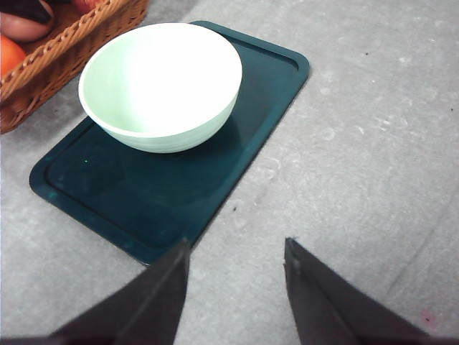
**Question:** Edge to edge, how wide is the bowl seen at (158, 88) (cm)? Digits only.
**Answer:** 12.6

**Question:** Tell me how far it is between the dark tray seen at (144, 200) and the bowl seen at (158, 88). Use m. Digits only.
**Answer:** 0.115

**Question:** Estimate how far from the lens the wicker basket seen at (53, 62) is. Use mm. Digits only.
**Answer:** 308

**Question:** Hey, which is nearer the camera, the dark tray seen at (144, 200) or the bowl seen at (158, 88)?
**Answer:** dark tray

